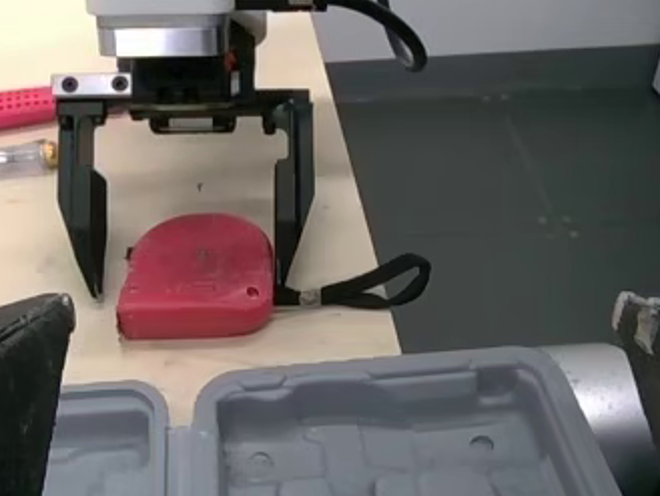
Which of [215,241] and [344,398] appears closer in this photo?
[344,398]

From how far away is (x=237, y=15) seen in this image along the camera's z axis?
0.996ft

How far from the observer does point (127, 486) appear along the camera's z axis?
0.23 m

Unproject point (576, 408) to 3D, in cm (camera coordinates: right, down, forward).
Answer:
(7.5, 4.9, 24.4)

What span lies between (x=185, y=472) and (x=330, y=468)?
0.153ft

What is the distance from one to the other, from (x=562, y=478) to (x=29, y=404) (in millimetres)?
191

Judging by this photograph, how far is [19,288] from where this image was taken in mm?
318

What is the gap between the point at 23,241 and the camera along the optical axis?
340 millimetres

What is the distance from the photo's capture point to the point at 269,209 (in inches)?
13.99

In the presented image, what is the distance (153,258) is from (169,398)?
0.192 feet

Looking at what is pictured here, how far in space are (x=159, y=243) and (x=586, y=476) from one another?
17.6 cm

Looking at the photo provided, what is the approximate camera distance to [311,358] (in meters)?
0.29

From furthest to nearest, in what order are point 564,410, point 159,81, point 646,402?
point 159,81
point 564,410
point 646,402

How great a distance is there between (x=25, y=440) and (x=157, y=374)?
207mm

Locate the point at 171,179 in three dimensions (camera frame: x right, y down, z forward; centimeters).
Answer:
(-7.5, -3.2, 37.3)

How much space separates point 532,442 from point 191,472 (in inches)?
4.22

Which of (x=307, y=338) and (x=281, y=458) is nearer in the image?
(x=281, y=458)

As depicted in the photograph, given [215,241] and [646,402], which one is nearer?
[646,402]

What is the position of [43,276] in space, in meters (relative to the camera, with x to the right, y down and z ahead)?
(-0.120, 0.012, 0.323)

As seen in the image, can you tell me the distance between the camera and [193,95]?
29.7cm

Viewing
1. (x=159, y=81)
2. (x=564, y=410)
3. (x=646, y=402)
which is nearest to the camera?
(x=646, y=402)

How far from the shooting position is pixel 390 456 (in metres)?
0.25

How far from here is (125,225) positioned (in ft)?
1.14
